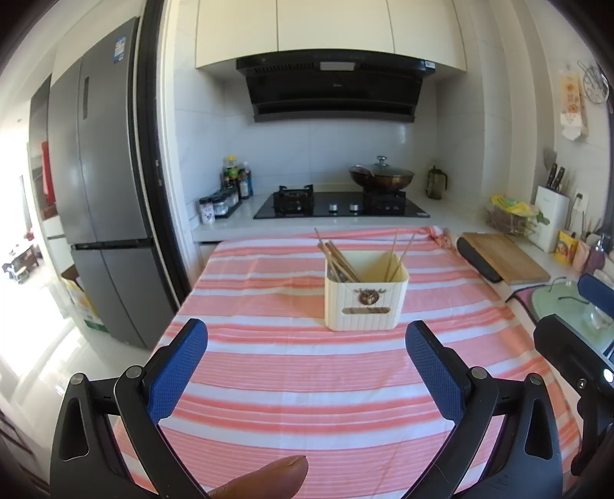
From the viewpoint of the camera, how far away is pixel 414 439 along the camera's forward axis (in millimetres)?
242

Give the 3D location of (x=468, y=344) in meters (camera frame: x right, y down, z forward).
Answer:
(0.345, 0.190, 0.387)

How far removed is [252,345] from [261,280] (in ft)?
0.780

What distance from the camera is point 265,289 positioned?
60.7 centimetres

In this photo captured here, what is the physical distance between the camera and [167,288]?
0.948 metres

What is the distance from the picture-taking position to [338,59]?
739mm

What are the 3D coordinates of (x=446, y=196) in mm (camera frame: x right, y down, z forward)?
(802, -329, 1150)

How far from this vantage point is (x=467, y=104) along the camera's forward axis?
76.4 centimetres

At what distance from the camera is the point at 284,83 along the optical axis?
3.055 ft

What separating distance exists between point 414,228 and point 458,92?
2.660ft

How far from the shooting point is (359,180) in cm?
101.1

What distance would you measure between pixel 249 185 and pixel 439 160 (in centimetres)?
113.4

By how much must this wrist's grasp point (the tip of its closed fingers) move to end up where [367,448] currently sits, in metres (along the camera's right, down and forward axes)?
(0.090, 0.243, 0.116)

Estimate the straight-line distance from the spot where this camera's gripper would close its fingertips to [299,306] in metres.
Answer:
0.426

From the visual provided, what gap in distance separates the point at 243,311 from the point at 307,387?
249 millimetres

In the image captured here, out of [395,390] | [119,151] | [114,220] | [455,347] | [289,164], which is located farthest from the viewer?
[289,164]

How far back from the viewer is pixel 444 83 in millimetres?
883

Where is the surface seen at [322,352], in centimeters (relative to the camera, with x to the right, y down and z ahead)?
(3.3, 18.6, 42.4)

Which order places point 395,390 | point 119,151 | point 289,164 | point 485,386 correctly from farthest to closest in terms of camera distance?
1. point 289,164
2. point 119,151
3. point 395,390
4. point 485,386

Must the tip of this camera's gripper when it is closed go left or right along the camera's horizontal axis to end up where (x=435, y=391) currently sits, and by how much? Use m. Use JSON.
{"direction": "right", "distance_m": 0.052}

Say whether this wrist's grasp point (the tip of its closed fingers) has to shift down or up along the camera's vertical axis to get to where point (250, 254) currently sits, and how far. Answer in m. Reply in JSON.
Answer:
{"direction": "up", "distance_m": 0.034}

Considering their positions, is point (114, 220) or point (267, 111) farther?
point (267, 111)

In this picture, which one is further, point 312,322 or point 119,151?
point 119,151

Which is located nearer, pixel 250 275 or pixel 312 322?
pixel 312 322

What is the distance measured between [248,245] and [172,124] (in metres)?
0.545

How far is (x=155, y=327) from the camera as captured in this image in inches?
43.09

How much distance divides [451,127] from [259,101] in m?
1.030
